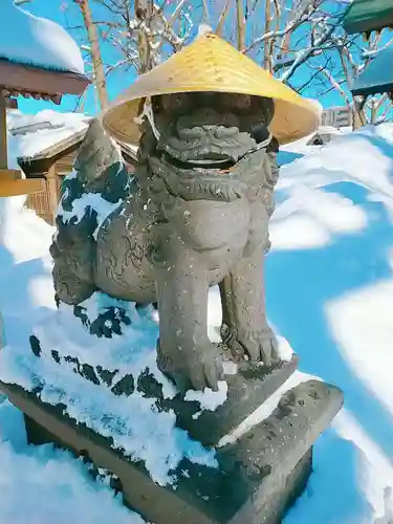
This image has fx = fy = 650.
Prompt: Give an estimate of the overall length of the yellow conical straw hat at pixel <211, 78>. (in metres) Roughly is fine.
Response: 0.4 m

Prompt: The stone lion dog statue at pixel <187, 204> — real length?
Options: 0.4 m | 1.5 m | 0.8 m
Response: 0.8 m

